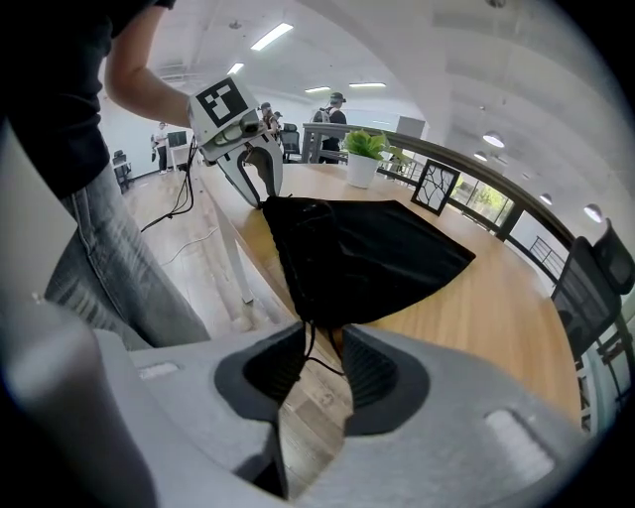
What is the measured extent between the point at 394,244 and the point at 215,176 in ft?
1.743

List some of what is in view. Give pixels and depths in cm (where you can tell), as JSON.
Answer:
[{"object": "bag", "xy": [362, 252], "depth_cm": 17.9}, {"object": "drawstring", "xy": [313, 340]}]

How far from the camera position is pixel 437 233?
272mm

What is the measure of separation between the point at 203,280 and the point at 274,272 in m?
1.211

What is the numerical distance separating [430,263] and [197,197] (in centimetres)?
293.8

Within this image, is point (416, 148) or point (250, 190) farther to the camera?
point (416, 148)

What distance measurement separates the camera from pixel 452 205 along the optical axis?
0.651 m

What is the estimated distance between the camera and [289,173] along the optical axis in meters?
0.485

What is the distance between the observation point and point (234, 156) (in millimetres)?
186

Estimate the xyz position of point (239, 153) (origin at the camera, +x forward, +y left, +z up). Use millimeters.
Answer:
(188, 123, 146)

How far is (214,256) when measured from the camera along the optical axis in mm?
1166

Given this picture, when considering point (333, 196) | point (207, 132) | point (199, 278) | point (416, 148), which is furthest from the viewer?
point (199, 278)

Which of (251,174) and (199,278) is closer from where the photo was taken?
(251,174)

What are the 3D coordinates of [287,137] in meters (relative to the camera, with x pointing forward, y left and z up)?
(2.601, 0.688, 2.286)

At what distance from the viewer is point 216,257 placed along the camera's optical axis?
116.6 cm

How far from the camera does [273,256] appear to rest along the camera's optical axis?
16.3 centimetres

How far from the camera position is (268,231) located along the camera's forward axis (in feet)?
0.646

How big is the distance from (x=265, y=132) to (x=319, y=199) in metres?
0.149
